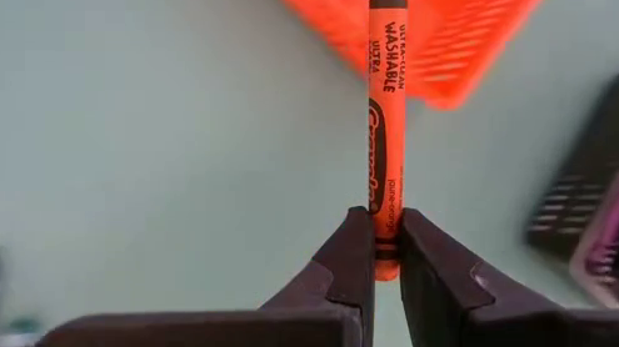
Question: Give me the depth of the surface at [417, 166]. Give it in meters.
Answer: 0.214

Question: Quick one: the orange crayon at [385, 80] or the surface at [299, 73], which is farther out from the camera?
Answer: surface at [299, 73]

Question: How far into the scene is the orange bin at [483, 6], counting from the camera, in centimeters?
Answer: 19.9

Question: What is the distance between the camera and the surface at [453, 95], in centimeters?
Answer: 15.7

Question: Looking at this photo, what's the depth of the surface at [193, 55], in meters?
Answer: 0.185

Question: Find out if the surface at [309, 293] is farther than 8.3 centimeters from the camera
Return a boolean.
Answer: False

